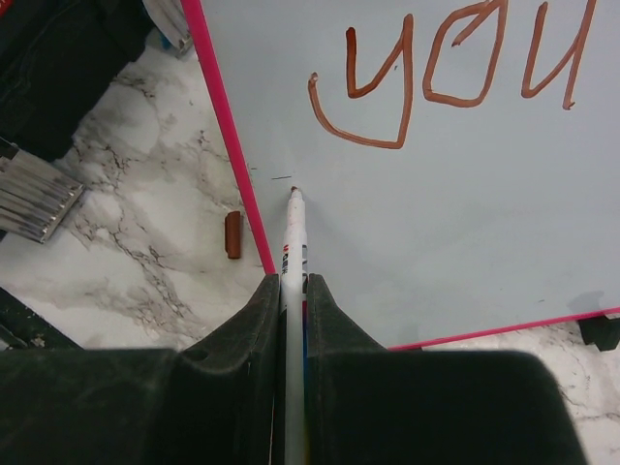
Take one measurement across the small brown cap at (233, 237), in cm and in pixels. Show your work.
Physical size ≈ 4.2 cm
Opposite edges: (233, 211), (233, 259)
Apparent size = 259 − 211 = 48 px
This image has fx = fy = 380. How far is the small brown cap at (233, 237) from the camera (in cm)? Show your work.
Distance from the camera = focal length × physical size / apparent size = 380 × 4.2 / 48 = 33.2 cm
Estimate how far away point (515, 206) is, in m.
0.207
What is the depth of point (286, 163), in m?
0.166
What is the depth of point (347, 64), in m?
0.137
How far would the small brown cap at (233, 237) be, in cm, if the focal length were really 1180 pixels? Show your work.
Distance from the camera = focal length × physical size / apparent size = 1180 × 4.2 / 48 = 103.2 cm
